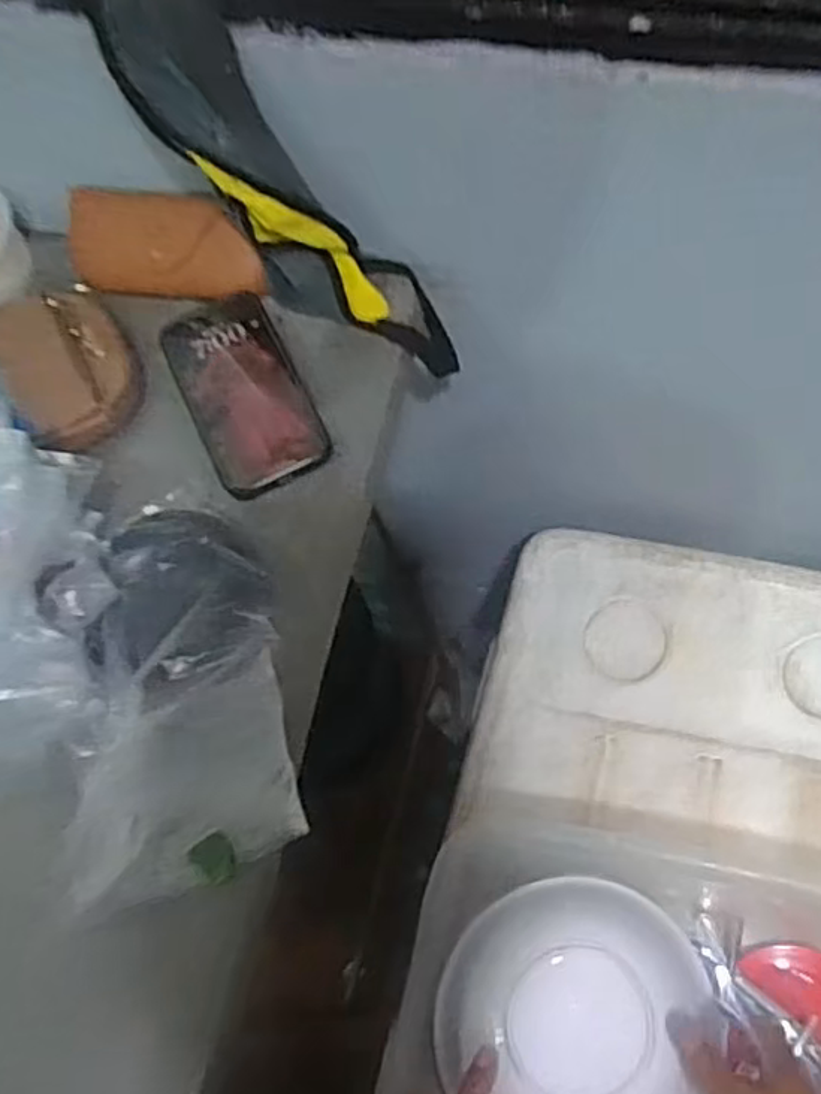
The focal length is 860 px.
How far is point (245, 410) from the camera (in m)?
0.58
